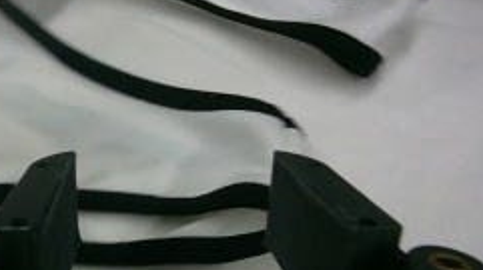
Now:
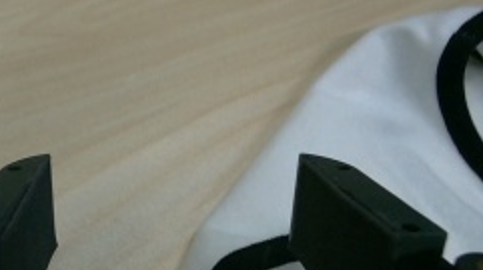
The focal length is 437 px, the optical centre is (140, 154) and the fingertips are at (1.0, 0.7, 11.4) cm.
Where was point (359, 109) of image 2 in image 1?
out of view
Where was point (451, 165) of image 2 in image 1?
[53, 74]
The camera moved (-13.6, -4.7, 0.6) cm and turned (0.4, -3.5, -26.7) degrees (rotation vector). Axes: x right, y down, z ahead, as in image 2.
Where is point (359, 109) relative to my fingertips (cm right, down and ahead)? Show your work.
Same point in image 1: out of view, so can't triangulate
Estimated depth ≈ 18.3 cm
Right of the camera = (x − centre x) × depth ÷ focal length = (359 − 140) × 18.3 ÷ 437 = 9.2 cm
Down from the camera = (y − centre y) × depth ÷ focal length = (109 − 154) × 18.3 ÷ 437 = -1.9 cm
From the fingertips = (right, down, depth) − fingertips = (9.2, -1.9, 18.3) − (1.0, 0.7, 11.4) = (8.2, -2.6, 6.9) cm
Between the fingers? no
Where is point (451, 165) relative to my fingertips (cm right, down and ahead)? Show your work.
Same point in image 1: (53, 74)
Lens distortion: small
With the camera's turn undone = (53, 74) rotated by (-0.4, 3.5, 26.7) degrees = (124, 53)
Parallax in x = 124 − 451 = -327 px
Pixels from centre = 124 − 140 = -16 px
Depth = (focal length × move right − pixels from centre × move ahead) ÷ parallax = (437 × (-13.6) − (-16) × 0.6) ÷ (-327) = (-5943.2 − (-9.6)) ÷ (-327) = -5933.6 ÷ (-327) = 18.1 cm
Right of the camera ≈ 13.1 cm
Down from the camera ≈ 0.4 cm
From the fingertips = (right, down, depth) − fingertips = (13.1, 0.4, 18.1) − (1.0, 0.7, 11.4) = (12.1, -0.3, 6.7) cm
Between the fingers? no
